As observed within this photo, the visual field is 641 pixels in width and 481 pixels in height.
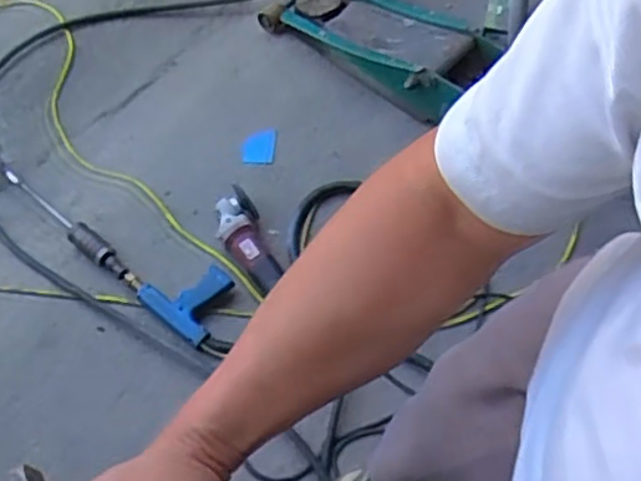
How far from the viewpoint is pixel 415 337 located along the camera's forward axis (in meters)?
0.444

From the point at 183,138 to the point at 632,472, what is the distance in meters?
1.401

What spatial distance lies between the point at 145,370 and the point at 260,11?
2.956 feet

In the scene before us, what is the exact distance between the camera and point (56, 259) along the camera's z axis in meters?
1.459

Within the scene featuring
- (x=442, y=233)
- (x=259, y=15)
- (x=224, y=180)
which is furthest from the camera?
(x=259, y=15)

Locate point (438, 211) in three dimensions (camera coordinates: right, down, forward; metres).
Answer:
(0.065, -0.016, 0.413)

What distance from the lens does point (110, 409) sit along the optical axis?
133.2 centimetres

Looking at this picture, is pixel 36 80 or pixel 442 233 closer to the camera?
pixel 442 233

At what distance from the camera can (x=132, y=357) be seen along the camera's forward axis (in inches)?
54.05

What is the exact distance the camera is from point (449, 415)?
60.2 centimetres

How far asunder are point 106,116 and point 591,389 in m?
1.524

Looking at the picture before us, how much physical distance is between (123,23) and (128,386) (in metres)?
0.916

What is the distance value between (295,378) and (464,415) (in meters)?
0.200

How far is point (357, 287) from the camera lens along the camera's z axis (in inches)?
16.70

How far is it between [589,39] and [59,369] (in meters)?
1.257

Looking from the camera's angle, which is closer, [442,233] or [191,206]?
[442,233]

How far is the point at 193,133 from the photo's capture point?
1.628 metres

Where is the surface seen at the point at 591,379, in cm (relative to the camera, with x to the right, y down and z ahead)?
(13.1, 6.7, 36.6)

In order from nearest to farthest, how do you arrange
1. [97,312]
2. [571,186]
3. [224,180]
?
1. [571,186]
2. [97,312]
3. [224,180]

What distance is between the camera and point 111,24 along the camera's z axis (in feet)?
5.786

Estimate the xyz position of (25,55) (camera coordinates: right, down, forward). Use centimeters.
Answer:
(-68.0, -42.6, 169.8)

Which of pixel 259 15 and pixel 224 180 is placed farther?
pixel 259 15

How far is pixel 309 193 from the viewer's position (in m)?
1.537
